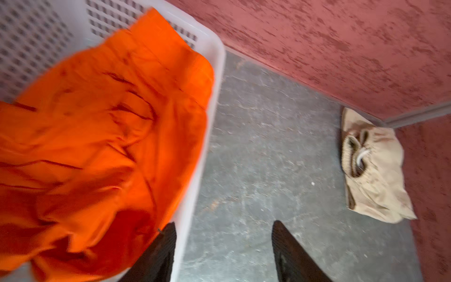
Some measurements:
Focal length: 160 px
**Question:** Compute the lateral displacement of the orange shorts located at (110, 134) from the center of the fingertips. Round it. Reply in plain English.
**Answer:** 0.15 m to the left, more or less.

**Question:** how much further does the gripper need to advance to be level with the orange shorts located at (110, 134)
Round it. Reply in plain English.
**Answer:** Still 0.14 m.

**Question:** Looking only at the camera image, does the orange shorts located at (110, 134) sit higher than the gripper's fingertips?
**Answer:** Yes.

